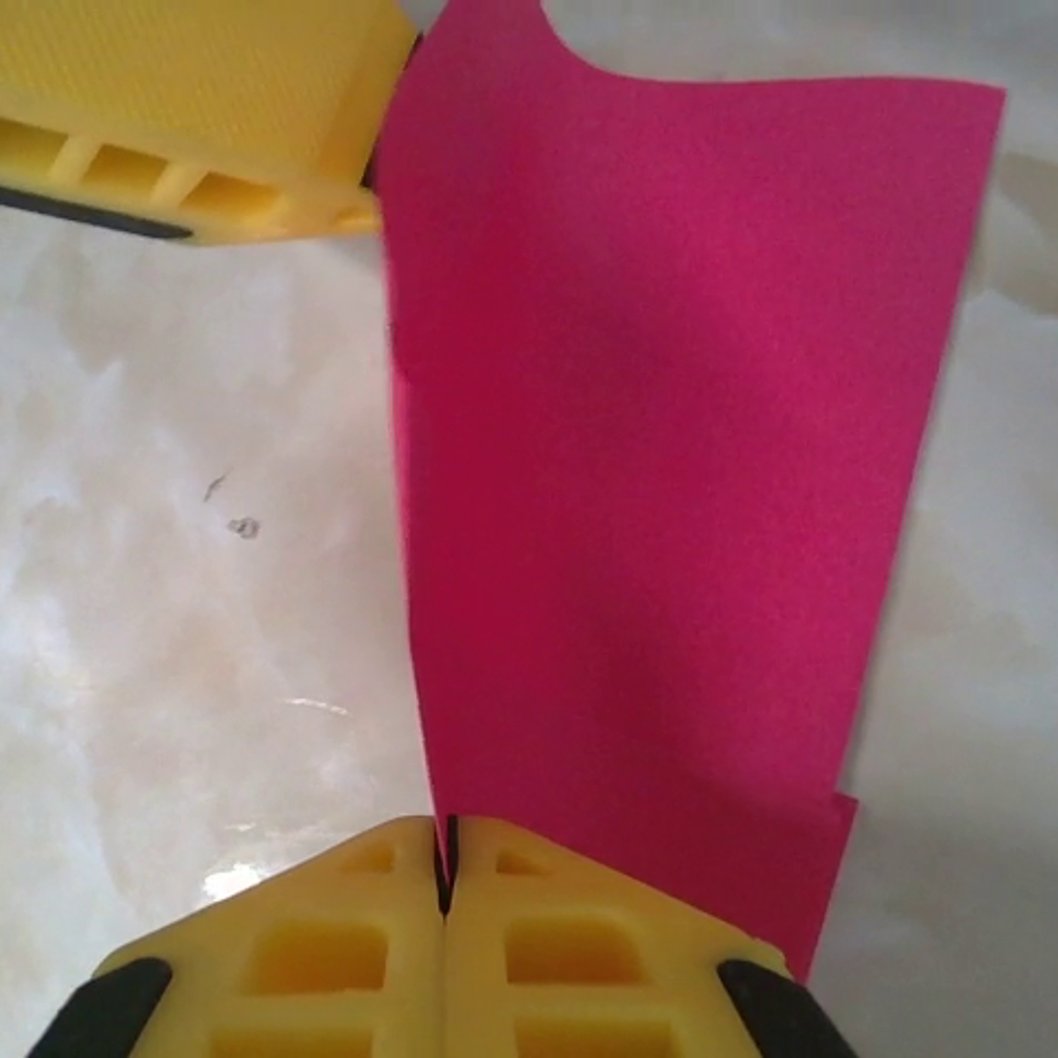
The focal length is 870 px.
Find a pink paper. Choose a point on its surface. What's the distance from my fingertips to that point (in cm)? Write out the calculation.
Where the fingertips would meet: pixel (449, 866), depth ≈ 9.3 cm
Pink paper: pixel (675, 296), depth ≈ 12.3 cm
Forward = object depth − fingertip depth = 12.3 − 9.3 = 3.0 cm
Right of the fingertips ≈ 3.2 cm
Down from the fingertips ≈ -7.0 cm
Straight-line distance = √(forward² + right² + down²) = √(3.0² + 3.2² + (-7.0)²) = 8.3 cm
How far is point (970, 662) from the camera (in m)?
0.101
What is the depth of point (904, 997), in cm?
9.4
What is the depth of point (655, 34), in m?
0.140
